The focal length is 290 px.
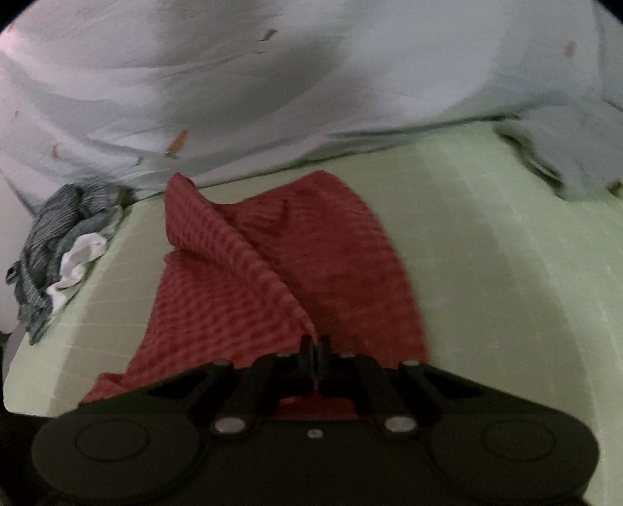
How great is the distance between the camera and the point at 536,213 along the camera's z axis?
25.6 cm

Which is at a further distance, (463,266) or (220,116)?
(220,116)

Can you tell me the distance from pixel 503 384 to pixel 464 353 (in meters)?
0.04

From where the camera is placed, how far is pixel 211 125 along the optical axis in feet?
1.57

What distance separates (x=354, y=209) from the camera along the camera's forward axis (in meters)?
0.32

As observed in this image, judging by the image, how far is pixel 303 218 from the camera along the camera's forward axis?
33.7 centimetres

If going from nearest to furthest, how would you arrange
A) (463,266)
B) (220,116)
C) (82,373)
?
(463,266) < (82,373) < (220,116)

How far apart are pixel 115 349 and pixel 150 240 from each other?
0.798 feet

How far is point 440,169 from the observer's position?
36.2 cm

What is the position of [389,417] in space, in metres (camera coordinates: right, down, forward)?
(0.016, 0.033, 0.057)

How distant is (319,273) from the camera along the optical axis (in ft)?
0.88

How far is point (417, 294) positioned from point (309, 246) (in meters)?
0.12

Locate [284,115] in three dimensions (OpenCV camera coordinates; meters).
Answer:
(-0.057, -0.274, 0.455)

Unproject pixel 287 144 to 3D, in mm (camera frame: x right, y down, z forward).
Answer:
(-53, -228, 484)

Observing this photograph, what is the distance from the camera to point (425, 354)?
185 mm

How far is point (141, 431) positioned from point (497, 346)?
0.22 m

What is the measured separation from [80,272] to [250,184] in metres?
0.42

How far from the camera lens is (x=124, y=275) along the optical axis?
435mm

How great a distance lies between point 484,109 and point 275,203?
1.293 ft

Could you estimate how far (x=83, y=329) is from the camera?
0.37 m

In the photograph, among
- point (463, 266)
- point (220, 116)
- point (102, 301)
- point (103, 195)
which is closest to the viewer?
point (463, 266)

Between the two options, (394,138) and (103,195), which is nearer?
(394,138)

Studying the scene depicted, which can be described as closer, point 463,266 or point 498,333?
point 498,333
